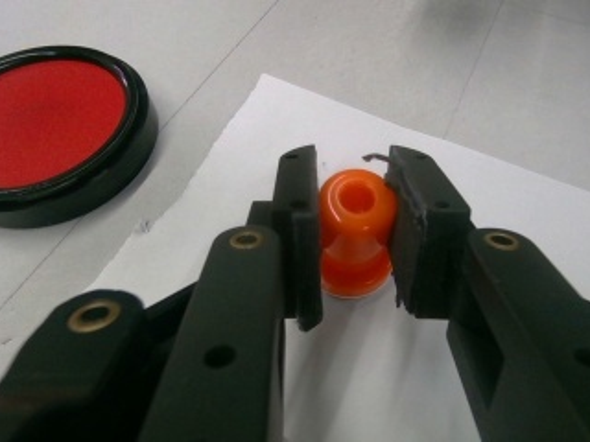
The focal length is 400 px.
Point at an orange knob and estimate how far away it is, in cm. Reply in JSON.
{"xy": [358, 205], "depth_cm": 10.0}
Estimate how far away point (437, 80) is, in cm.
15.6
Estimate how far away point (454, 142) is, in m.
0.140
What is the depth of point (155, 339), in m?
0.065
